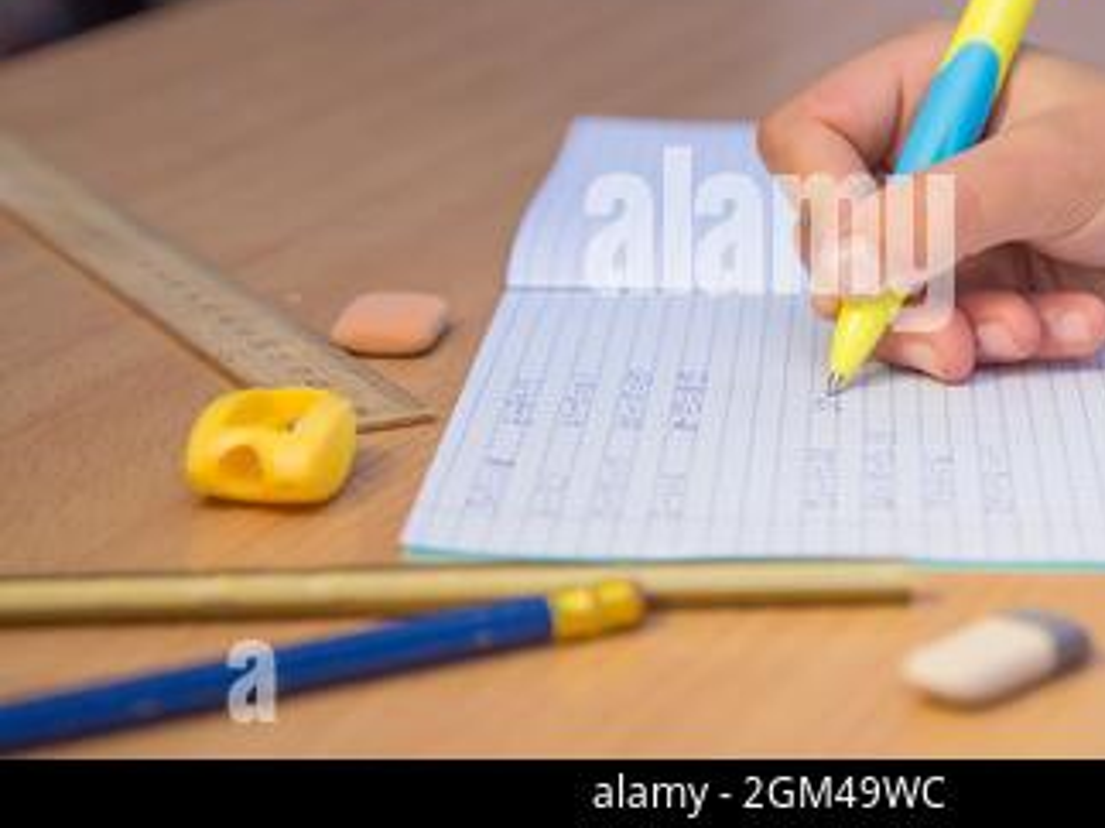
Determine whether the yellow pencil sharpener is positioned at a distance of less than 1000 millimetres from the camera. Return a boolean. True
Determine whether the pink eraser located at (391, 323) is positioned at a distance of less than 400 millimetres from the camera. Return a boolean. False
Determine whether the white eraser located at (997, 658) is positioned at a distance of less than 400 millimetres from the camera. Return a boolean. False
